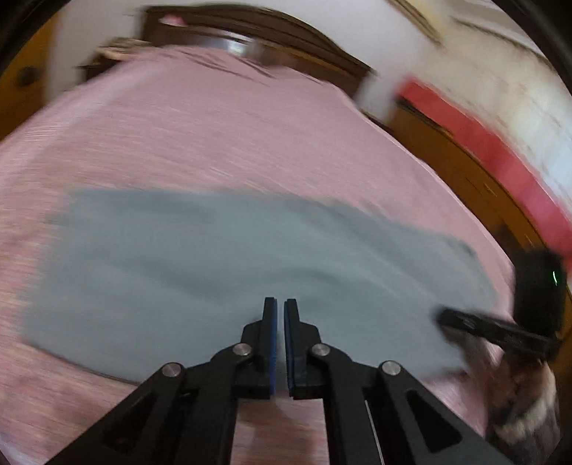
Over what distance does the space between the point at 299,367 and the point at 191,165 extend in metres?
0.24

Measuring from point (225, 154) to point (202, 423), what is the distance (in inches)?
11.50

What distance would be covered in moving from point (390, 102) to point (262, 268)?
296.6cm

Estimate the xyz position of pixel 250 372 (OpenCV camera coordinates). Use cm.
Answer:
(-1.2, 4.7, 6.5)

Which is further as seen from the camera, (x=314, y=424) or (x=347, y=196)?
(x=347, y=196)

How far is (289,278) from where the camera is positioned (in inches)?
6.15

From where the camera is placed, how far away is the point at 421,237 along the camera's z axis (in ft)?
0.92

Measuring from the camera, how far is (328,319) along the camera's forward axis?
0.14 meters

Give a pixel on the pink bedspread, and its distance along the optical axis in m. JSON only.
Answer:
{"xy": [214, 134], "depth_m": 0.317}

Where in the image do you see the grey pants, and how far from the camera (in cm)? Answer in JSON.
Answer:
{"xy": [228, 275], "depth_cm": 14.4}

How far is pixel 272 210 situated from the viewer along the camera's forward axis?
208 mm

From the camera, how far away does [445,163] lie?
1.75 meters

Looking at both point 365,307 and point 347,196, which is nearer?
point 365,307

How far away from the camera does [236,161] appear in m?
0.28

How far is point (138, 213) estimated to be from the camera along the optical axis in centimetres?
15.6

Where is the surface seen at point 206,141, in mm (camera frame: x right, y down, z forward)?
(-113, -132, 294)

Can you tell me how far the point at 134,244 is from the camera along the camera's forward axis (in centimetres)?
13.4

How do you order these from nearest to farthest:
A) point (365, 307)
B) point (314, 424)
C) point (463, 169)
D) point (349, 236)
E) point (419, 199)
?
point (314, 424) → point (365, 307) → point (349, 236) → point (419, 199) → point (463, 169)

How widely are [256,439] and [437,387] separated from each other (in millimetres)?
154
